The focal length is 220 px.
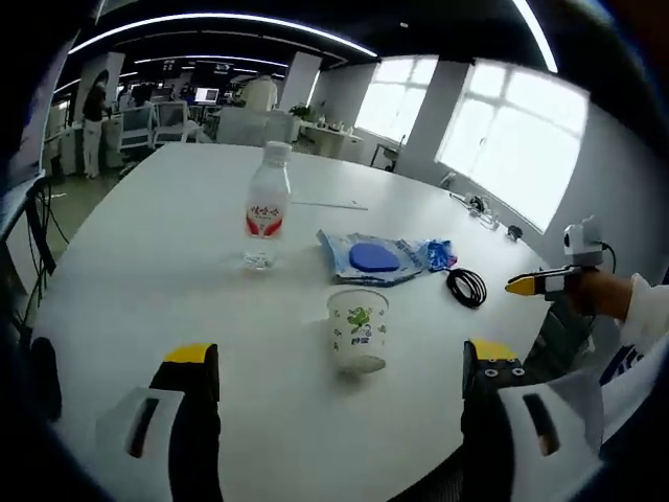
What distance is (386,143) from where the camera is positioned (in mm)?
3469

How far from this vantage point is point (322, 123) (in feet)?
10.326

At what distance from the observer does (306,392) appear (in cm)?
18.5

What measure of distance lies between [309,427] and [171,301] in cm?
21.0

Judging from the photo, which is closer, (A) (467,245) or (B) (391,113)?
(A) (467,245)

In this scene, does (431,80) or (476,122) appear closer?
(476,122)

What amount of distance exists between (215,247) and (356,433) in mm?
319

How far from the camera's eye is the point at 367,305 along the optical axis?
0.229 meters

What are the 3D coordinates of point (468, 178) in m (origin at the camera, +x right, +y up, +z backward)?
(1.523, 0.836, -2.215)

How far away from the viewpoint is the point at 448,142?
8.027 ft

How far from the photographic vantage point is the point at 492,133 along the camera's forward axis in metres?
1.870

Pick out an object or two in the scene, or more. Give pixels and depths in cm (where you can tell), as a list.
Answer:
- plastic packet [371, 258]: 40.1 cm
- white paper cup [356, 332]: 20.5 cm
- clear water bottle [266, 220]
- white table [136, 261]

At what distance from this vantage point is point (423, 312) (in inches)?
13.34

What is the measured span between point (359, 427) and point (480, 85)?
3.368 metres

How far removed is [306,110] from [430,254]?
363.2 centimetres

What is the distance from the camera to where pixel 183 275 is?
243 mm

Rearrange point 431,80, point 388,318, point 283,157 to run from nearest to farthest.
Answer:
point 283,157 → point 388,318 → point 431,80

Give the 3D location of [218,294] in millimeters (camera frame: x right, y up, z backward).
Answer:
(-154, -58, -245)
